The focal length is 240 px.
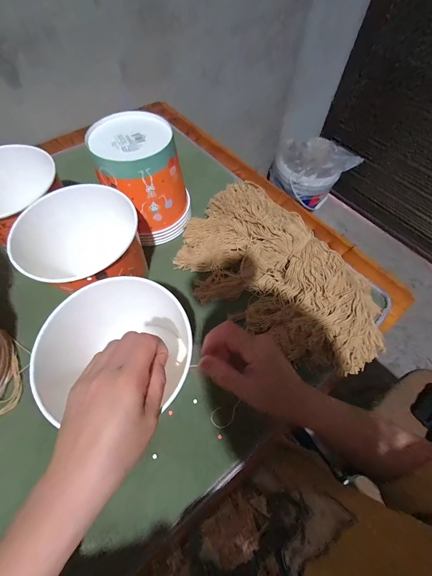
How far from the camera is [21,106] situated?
58.4 cm

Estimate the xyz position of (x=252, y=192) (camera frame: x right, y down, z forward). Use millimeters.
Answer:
(74, -195, 499)

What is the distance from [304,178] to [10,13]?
3.364 ft

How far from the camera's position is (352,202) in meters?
1.506

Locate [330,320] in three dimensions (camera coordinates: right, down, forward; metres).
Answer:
(0.169, 0.049, 0.362)

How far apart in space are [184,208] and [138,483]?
43.4 centimetres

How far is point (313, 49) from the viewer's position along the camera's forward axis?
101.6cm

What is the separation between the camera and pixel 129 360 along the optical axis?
20.2 cm

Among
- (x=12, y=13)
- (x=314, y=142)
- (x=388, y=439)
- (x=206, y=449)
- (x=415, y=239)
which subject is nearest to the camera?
(x=388, y=439)

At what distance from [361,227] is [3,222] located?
5.491 ft

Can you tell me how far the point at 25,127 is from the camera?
0.606 m

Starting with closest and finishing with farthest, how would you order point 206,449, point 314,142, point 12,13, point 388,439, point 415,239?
point 388,439, point 206,449, point 12,13, point 314,142, point 415,239

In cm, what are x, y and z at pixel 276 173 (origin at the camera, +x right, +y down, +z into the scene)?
(30.0, -56.5, 120.7)

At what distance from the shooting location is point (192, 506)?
0.298 meters

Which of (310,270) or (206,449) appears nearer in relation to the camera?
(206,449)

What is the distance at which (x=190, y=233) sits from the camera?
47.3 centimetres

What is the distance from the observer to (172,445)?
334 mm

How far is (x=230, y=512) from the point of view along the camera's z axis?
283mm

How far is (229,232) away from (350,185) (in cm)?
141.8

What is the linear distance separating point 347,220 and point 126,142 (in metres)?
1.514

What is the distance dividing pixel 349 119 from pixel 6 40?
1.372 meters

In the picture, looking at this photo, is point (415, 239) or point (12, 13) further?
point (415, 239)
